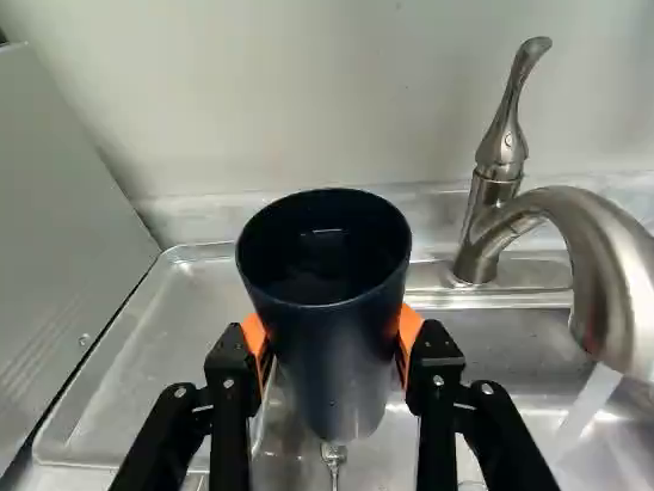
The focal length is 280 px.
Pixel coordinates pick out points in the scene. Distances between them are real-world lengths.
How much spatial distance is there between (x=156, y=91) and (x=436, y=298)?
45.8 centimetres

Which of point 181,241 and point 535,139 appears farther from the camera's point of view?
point 181,241

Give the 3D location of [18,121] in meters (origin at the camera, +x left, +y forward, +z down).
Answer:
(0.304, 0.280, -0.122)

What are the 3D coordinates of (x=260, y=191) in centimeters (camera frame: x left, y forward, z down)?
(10.6, 46.1, -8.5)

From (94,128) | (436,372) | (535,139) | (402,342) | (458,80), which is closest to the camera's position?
(436,372)

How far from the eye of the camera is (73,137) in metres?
0.337

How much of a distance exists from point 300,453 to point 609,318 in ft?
1.061

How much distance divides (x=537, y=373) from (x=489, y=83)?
412 millimetres

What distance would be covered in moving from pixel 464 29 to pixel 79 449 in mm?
595

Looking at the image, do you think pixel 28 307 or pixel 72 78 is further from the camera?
pixel 72 78

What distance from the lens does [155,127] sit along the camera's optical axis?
0.413 metres

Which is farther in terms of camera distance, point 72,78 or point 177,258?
point 177,258

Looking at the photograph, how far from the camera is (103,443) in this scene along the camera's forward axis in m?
0.282

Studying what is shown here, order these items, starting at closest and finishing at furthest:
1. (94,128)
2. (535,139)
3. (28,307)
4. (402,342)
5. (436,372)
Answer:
1. (436,372)
2. (402,342)
3. (28,307)
4. (535,139)
5. (94,128)

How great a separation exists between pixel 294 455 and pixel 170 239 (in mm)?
390

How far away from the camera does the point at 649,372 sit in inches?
4.71

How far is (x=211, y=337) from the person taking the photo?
1.272 ft

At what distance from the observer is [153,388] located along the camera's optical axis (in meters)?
0.326

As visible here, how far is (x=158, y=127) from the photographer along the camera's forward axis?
16.23 inches

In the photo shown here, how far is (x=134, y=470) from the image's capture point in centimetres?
8.8

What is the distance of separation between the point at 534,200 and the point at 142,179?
1.728 feet

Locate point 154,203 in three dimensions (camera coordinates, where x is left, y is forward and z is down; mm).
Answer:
(285, 477, -68)

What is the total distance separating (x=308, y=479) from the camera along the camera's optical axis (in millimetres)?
299
